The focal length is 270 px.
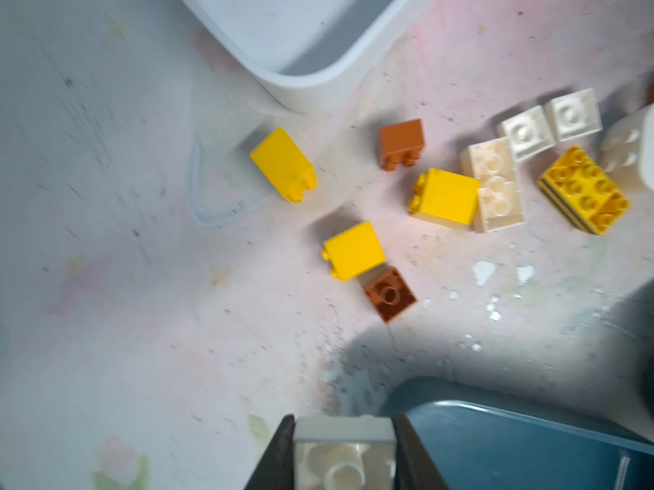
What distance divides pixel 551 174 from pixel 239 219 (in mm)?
260

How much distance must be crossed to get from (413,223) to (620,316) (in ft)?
0.632

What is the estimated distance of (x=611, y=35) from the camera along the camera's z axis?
0.226m

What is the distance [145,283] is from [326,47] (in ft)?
0.815

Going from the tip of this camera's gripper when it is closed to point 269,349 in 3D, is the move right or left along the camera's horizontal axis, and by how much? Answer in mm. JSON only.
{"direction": "left", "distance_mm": 56}

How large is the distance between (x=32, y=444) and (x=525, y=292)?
47.8cm

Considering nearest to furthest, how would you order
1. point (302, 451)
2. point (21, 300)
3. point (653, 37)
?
point (302, 451) → point (653, 37) → point (21, 300)

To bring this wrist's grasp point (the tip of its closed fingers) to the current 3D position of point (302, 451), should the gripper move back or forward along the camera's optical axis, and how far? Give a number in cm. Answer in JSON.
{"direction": "back", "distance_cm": 1.7}

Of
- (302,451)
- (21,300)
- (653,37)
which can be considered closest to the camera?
(302,451)

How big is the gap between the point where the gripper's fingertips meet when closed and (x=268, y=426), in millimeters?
192

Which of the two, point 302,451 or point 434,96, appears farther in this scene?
point 434,96

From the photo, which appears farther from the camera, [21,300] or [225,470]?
[21,300]

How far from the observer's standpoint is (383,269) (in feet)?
0.783

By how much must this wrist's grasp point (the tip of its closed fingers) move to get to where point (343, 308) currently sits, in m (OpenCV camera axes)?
(0.010, -0.004, 0.151)

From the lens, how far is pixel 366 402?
236 millimetres

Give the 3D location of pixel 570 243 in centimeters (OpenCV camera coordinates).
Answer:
(20.8, -0.1, 22.4)

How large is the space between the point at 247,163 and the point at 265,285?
0.332ft

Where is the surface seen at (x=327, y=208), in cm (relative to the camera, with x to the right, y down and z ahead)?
(0.1, -2.8, 24.4)

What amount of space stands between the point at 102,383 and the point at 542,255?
0.411 meters

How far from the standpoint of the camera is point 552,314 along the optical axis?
22.3cm

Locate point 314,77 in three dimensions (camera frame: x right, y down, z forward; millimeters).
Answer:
(-7, -97, 182)

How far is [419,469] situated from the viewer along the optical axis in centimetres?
6.3

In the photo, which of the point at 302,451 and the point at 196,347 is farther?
the point at 196,347

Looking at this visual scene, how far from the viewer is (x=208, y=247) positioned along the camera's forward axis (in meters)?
0.253

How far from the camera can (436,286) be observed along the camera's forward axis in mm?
234

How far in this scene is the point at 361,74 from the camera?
0.779 feet

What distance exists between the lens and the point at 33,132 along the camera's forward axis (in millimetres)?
269
